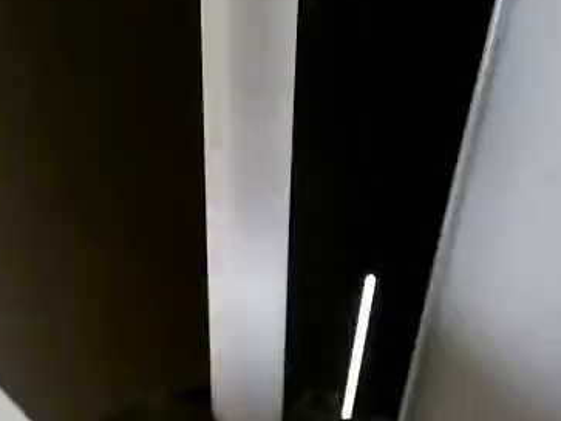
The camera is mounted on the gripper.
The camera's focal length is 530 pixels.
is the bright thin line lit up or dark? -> lit up, glowing white
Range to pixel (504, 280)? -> ~0.093 meters
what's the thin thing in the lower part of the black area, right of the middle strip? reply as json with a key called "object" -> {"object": "thin glowing white line, maybe a light or its reflection"}
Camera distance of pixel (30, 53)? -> ~0.141 meters
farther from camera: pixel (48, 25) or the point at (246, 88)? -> Pixel (48, 25)
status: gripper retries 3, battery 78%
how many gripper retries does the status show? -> 3 retries
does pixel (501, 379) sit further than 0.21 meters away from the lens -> Nope
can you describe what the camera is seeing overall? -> it's a close, blurry view that's mostly dark, with a pale vertical strip running down the middle. there's a brownish-black area on the left, a black area with a thin bright white line to the right of the strip, and a light grey surface along the right edge.
